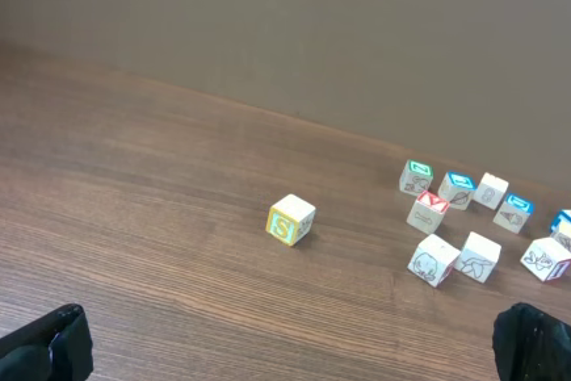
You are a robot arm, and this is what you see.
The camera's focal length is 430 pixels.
1. Does the lone cube measure less than 0.7 in from side to side?
no
2. I'd like the distance from the camera to the lone cube. A rough figure will do.
14 in
